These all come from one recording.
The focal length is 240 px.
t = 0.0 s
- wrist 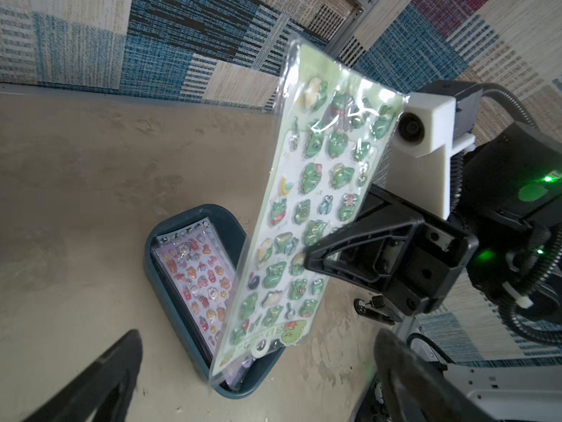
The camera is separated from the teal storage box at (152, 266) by 30.0 cm.
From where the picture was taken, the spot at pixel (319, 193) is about 14.5 cm away.
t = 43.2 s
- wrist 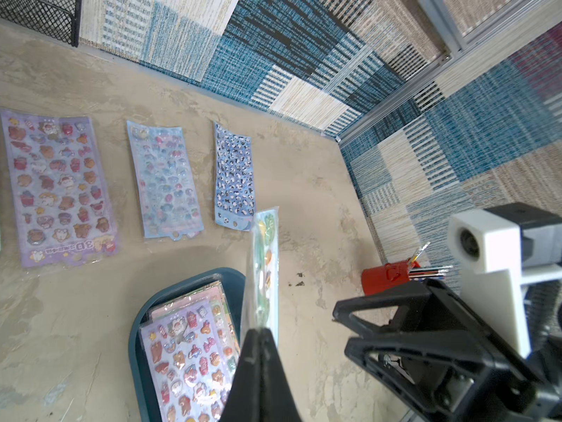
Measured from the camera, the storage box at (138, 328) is 25.7 cm away.
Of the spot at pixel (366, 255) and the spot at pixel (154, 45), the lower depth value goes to the spot at pixel (154, 45).
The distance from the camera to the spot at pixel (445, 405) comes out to 16.6 cm.
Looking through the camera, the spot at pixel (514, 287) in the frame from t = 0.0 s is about 22.7 cm away.
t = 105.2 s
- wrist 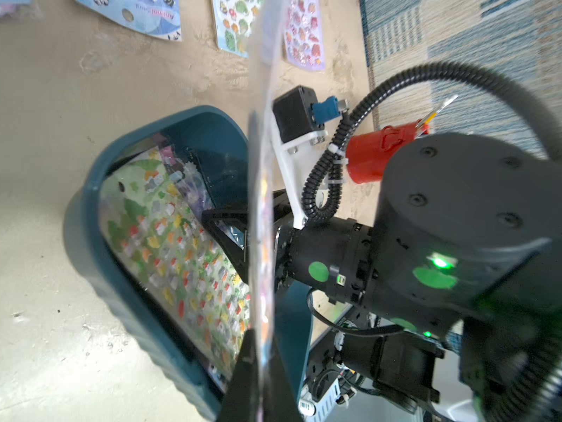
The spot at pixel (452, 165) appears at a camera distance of 10.4 cm.
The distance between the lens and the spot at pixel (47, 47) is 16.0 cm.
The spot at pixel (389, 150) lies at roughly 40.7 cm from the camera.
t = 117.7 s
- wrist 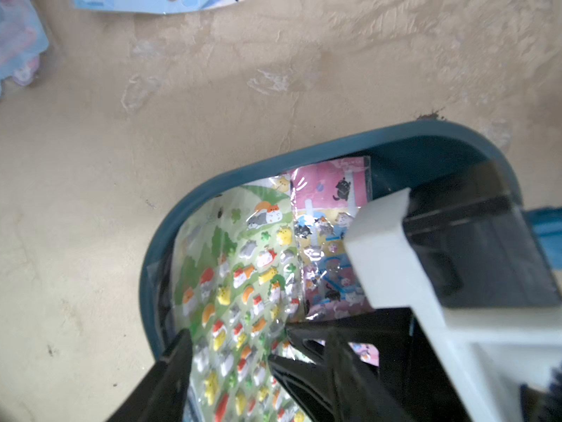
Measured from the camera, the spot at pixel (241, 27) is 13.3 cm away.
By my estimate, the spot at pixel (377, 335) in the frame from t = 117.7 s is 13.5 cm from the camera.
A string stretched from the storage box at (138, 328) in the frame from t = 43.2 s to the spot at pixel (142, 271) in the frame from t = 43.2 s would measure 7.2 cm.
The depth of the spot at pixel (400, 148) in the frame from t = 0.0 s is 17.4 cm.
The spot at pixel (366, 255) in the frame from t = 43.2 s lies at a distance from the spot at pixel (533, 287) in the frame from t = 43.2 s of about 52.3 cm.
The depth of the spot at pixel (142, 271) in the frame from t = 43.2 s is 30.3 cm.
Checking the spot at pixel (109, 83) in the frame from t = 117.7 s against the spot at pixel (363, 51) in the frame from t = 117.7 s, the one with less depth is the spot at pixel (109, 83) in the frame from t = 117.7 s.
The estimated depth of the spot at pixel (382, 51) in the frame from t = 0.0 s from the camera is 66.5 cm.
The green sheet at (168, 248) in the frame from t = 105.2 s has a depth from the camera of 19.0 cm.
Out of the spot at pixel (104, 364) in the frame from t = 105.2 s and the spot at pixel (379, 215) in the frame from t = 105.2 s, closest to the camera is the spot at pixel (379, 215) in the frame from t = 105.2 s.
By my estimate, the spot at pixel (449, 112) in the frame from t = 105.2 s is 50.9 cm from the camera.
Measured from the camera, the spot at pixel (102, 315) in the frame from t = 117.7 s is 15.2 cm away.
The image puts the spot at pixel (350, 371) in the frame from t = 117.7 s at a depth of 7.4 cm.
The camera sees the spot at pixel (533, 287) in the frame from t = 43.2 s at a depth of 16.3 cm.
